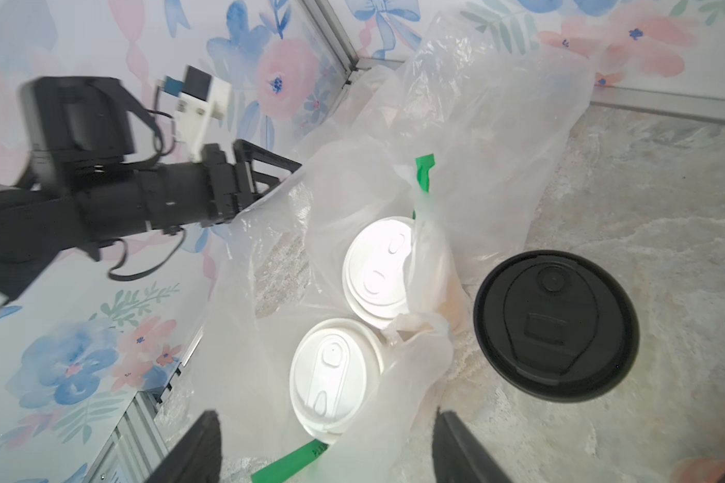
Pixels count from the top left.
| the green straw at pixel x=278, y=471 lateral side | left |
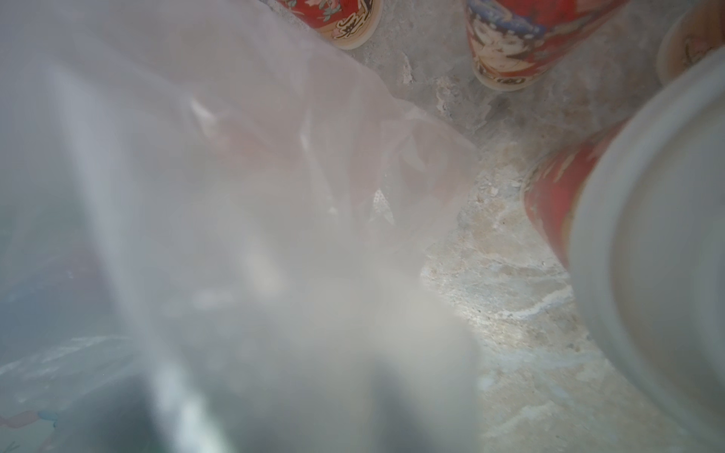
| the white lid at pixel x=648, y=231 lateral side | right |
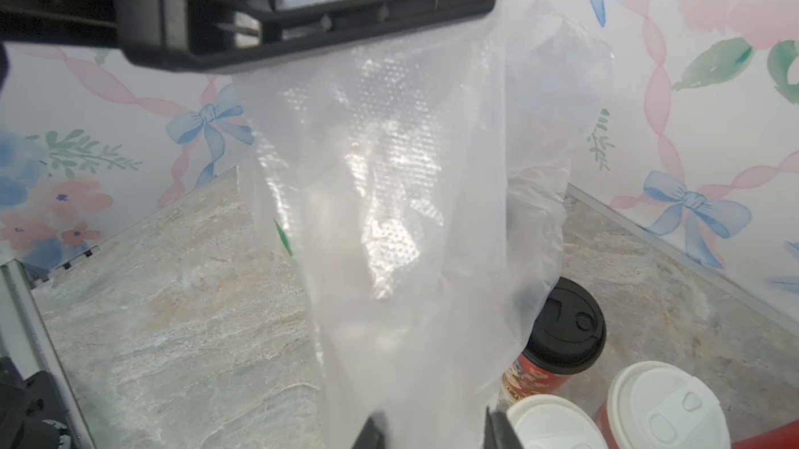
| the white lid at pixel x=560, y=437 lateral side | right |
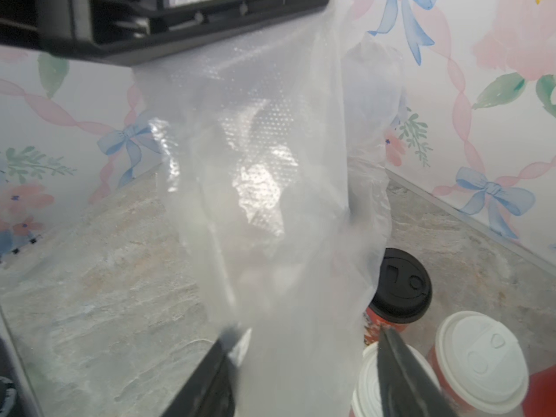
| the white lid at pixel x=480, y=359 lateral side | right |
